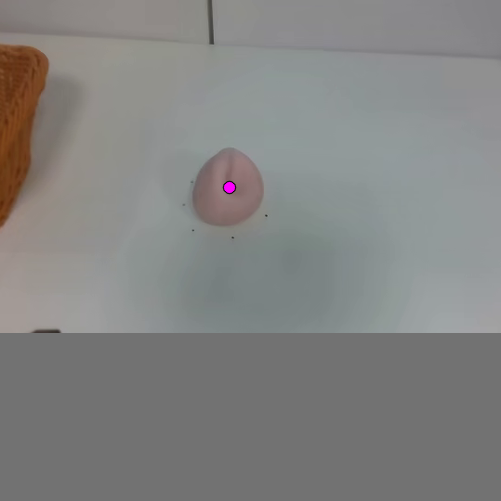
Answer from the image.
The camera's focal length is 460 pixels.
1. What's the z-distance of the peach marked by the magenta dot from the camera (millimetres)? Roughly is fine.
About 444 mm.
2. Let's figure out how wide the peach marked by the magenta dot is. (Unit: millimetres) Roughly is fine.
About 78 mm.
